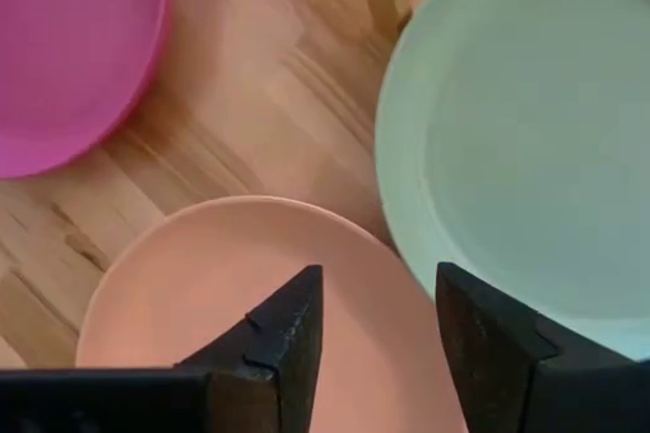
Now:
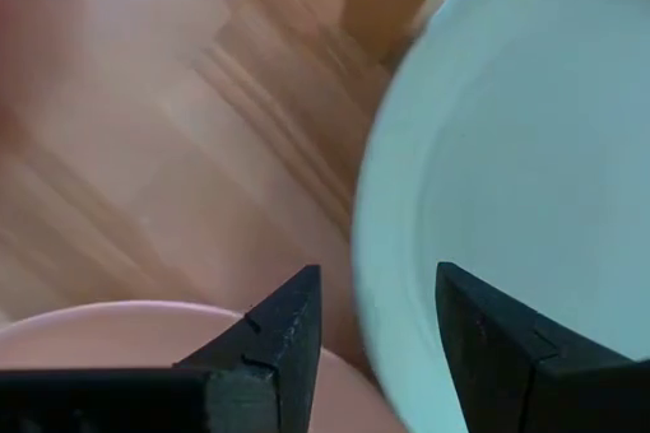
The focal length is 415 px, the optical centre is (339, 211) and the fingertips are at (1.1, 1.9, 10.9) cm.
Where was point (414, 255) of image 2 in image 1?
[425, 177]
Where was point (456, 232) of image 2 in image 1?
[456, 163]
